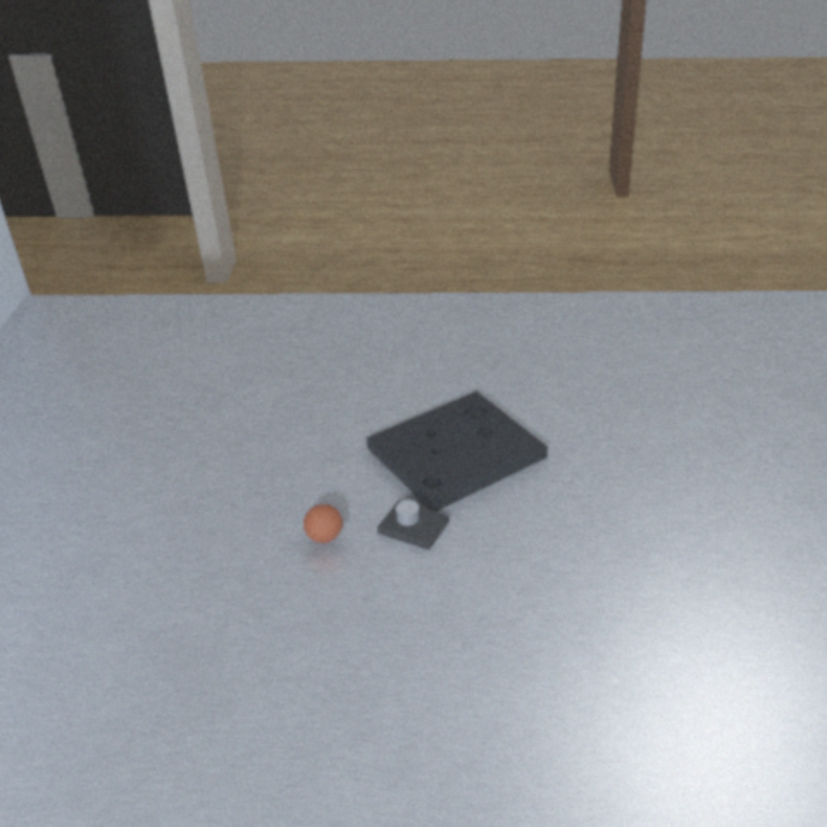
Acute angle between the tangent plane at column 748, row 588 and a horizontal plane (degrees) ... 0
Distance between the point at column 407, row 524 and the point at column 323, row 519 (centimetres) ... 8.7
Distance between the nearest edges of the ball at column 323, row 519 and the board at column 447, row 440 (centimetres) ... 9.0
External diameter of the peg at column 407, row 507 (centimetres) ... 2.3
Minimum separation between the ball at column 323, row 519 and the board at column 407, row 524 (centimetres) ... 3.4
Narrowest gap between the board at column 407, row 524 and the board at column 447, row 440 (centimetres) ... 0.6
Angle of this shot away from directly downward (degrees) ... 54
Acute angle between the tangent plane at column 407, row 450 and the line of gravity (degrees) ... 89
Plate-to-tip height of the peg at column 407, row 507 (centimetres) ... 1.4
